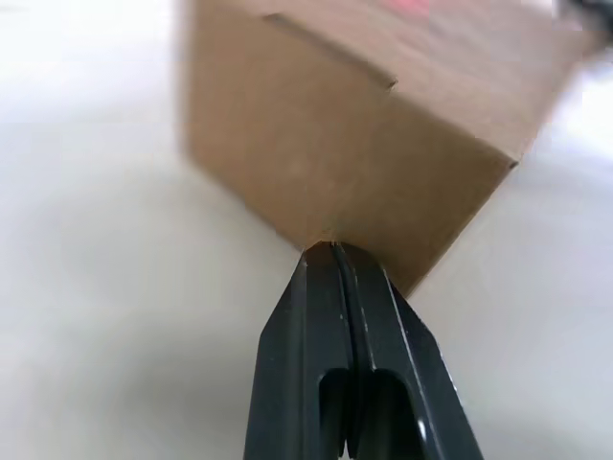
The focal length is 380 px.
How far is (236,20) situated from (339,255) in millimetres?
57

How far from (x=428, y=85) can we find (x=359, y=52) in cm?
1.5

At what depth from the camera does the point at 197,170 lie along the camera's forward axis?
0.404 ft

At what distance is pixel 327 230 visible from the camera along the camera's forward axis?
3.77 inches

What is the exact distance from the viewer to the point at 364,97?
2.86 inches

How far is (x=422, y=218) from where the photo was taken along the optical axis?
3.05 inches

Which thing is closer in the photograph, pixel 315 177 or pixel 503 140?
pixel 503 140

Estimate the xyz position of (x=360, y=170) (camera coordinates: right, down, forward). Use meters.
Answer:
(0.012, -0.013, 0.082)

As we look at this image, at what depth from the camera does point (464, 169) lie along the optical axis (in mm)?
68

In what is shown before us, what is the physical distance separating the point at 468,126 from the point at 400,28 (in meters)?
0.039

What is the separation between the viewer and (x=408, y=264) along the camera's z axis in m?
0.085

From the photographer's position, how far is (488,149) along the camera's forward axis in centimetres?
6.3

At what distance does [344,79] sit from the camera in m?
0.073

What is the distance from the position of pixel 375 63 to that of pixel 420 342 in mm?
51

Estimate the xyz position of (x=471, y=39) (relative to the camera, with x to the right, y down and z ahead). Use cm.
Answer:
(4.5, -5.3, 10.3)

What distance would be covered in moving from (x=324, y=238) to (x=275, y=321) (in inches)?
1.43

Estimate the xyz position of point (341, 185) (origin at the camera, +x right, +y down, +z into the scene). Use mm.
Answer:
(8, -11, 87)

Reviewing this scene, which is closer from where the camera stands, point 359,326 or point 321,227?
point 359,326

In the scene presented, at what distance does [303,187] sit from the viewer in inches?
3.76

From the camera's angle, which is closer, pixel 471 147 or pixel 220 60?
pixel 471 147

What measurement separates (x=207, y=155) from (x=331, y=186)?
0.152 feet
